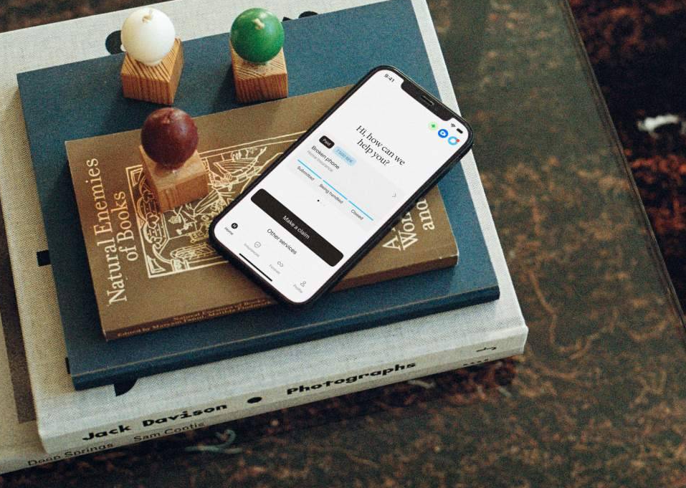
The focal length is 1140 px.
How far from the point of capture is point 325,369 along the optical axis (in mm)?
810

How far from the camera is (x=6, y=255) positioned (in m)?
0.86

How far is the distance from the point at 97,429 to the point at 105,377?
0.04 m

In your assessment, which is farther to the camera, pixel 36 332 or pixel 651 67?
pixel 651 67

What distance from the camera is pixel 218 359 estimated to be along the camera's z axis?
0.80 meters

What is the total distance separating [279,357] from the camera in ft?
2.66

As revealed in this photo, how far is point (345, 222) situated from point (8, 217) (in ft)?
0.82

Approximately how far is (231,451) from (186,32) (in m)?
0.33

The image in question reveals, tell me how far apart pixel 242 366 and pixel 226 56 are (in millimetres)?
234

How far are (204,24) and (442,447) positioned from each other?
0.38 metres

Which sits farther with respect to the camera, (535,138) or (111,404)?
(535,138)

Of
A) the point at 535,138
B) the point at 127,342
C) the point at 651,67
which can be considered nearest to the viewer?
the point at 127,342

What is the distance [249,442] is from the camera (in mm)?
856

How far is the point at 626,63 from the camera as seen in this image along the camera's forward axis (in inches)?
53.3

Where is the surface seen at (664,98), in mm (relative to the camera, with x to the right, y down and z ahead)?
(376, -170, 1340)

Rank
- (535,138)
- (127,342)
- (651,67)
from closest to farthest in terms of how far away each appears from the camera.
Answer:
1. (127,342)
2. (535,138)
3. (651,67)

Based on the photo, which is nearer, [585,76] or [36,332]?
[36,332]

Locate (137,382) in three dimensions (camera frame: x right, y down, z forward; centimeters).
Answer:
(-14, 10, 80)

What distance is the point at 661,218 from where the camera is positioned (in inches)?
50.9

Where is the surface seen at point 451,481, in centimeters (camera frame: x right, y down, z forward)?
(8, 17, 85)

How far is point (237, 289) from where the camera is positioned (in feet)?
2.56

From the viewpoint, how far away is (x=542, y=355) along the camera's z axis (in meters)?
0.89

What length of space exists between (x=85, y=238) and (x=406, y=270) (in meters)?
0.22
